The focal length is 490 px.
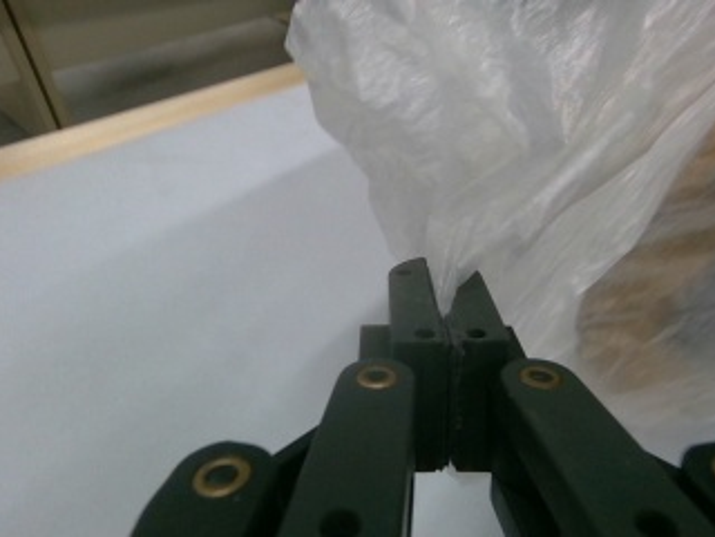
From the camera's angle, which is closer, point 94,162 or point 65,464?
point 65,464

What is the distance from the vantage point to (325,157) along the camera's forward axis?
1.089 ft

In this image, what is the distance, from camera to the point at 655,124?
11.0cm

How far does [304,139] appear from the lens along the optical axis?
0.345 meters

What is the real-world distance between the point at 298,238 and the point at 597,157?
18.8cm

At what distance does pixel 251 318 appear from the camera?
0.236m

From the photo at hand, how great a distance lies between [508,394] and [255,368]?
16.6 cm

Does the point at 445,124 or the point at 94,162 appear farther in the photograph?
the point at 94,162

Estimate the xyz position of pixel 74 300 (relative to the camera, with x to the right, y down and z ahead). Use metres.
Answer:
(-0.135, 0.015, 0.238)

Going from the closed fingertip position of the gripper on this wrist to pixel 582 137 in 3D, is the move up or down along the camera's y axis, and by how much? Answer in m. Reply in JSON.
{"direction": "up", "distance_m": 0.039}

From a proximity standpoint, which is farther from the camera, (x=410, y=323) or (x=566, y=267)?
(x=566, y=267)

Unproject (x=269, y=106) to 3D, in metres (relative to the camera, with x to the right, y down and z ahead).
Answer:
(-0.067, -0.124, 0.374)

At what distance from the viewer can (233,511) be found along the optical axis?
53 millimetres

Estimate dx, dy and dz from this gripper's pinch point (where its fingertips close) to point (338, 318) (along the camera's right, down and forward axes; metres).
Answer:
(-0.025, 0.017, 0.126)

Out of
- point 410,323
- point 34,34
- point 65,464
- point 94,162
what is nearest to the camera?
point 410,323

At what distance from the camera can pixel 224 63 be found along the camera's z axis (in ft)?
6.404

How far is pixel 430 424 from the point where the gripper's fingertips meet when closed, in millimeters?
37

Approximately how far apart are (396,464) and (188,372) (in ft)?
0.585

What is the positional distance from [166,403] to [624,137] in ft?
0.626

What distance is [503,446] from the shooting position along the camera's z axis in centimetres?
7.3

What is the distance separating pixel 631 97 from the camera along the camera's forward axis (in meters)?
0.109

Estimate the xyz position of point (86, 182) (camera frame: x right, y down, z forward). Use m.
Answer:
(-0.163, -0.052, 0.300)

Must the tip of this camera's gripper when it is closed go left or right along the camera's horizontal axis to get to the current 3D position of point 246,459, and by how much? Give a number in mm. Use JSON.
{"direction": "left", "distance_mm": 29}

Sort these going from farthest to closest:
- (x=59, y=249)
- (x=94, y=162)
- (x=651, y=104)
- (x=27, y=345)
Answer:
(x=94, y=162)
(x=59, y=249)
(x=27, y=345)
(x=651, y=104)

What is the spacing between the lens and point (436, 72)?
12.2 centimetres

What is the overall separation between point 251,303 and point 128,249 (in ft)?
0.253

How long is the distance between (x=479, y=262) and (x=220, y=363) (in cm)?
14.4
